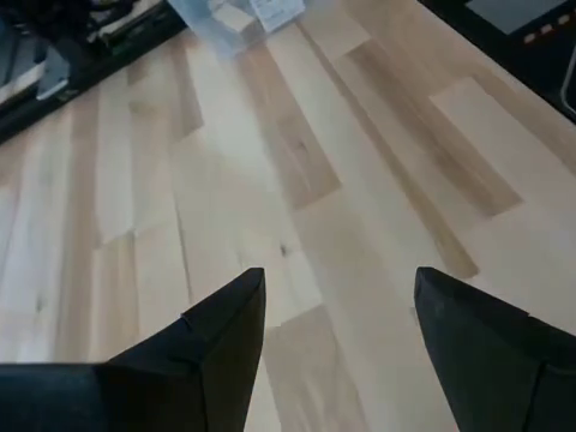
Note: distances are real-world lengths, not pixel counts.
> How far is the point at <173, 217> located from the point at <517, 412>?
That's roughly 304 mm.
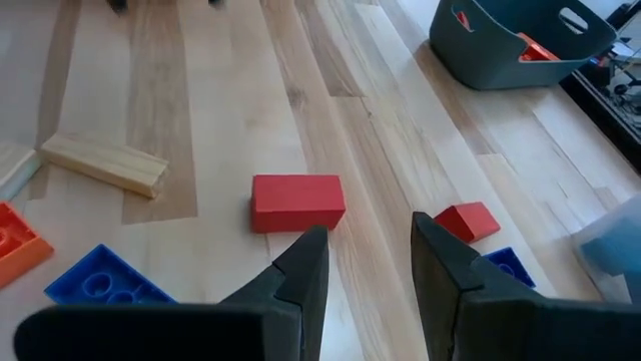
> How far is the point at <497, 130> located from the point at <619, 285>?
That's roughly 179 mm.
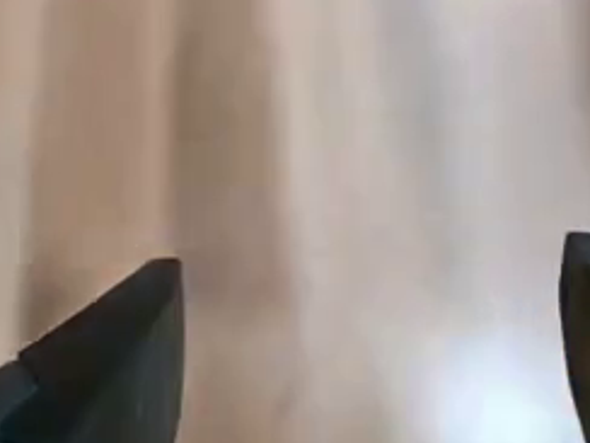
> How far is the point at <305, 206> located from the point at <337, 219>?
That's roughly 10 mm.
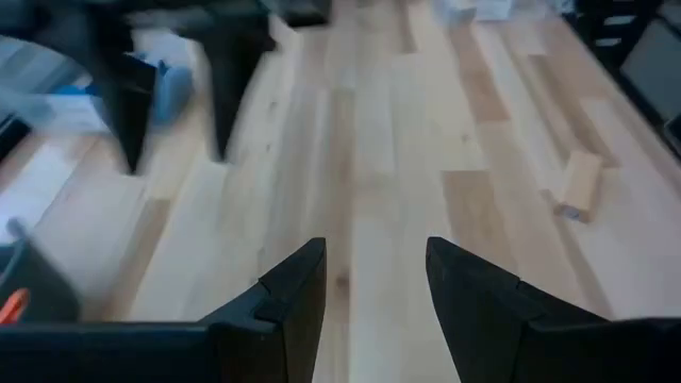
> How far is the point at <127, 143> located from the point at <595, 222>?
That's roughly 362 mm.
